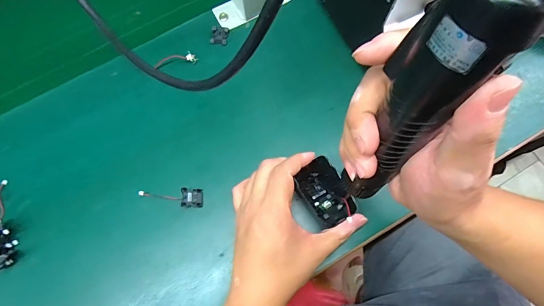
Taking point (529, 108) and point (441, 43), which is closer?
point (441, 43)

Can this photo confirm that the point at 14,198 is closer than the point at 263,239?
No

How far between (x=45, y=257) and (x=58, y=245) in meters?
0.017

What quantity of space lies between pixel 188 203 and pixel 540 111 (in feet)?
1.378

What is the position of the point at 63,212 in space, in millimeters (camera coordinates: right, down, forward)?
(-234, 67, 398)

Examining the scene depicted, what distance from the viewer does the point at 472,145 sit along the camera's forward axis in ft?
0.575

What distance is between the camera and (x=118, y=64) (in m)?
0.435

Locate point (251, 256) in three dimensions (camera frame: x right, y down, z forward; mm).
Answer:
(-19, 95, 326)

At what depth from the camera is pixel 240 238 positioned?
1.116 ft

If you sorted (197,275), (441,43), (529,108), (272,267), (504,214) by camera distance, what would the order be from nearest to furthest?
(441,43) < (504,214) < (272,267) < (197,275) < (529,108)

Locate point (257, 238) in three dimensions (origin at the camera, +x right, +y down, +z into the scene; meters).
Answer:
(-0.014, 0.078, 0.323)

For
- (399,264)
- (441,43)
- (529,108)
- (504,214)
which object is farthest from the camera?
(399,264)

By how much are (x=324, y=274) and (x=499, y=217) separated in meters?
0.865

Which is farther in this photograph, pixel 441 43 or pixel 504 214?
pixel 504 214

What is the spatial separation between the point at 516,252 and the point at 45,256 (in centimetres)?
44.1

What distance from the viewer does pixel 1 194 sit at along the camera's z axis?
39.3cm

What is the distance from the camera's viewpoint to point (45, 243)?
15.34 inches

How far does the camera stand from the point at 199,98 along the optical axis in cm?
42.6

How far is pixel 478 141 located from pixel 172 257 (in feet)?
1.037

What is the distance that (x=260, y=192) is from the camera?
0.337 m

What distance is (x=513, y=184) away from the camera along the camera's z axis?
109.4 cm

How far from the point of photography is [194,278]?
373 millimetres

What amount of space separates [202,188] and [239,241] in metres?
0.087
